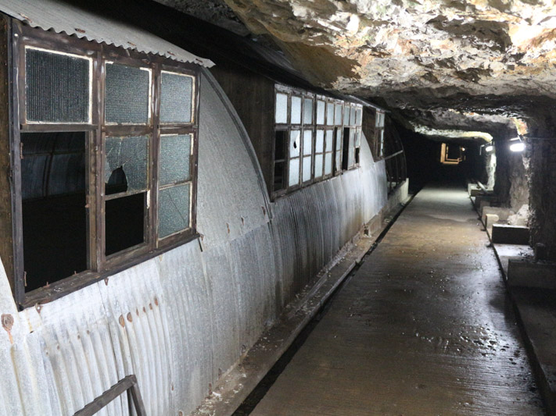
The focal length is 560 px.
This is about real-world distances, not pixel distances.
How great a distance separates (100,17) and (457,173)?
102 ft

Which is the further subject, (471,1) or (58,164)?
(58,164)

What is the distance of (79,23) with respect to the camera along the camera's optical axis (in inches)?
144

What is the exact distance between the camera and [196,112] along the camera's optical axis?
511cm

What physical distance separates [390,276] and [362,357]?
3668 mm

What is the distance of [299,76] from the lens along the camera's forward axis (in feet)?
29.7

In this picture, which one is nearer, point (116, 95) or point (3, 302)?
point (3, 302)

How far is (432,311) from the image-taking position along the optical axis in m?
8.32

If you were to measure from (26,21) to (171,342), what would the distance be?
107 inches

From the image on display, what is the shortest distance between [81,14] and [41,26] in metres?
1.21

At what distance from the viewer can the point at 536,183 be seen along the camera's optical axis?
10.3 meters

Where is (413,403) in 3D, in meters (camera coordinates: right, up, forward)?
(1.33, -1.93, 5.57)

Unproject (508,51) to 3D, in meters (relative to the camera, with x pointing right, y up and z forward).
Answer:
(2.06, 1.40, 5.07)

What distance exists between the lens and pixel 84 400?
3545 mm

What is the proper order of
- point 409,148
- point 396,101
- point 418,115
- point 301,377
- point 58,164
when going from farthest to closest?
point 409,148, point 418,115, point 396,101, point 58,164, point 301,377

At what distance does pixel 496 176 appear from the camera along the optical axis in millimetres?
19105

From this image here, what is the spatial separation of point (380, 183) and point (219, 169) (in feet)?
37.6

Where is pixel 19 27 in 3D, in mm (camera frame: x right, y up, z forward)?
(-1383, 968, 2994)

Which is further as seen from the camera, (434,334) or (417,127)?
(417,127)

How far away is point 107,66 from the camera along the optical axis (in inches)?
150

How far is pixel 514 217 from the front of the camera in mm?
13632

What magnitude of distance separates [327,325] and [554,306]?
3.33 meters

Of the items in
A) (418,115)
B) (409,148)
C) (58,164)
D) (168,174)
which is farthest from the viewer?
(409,148)
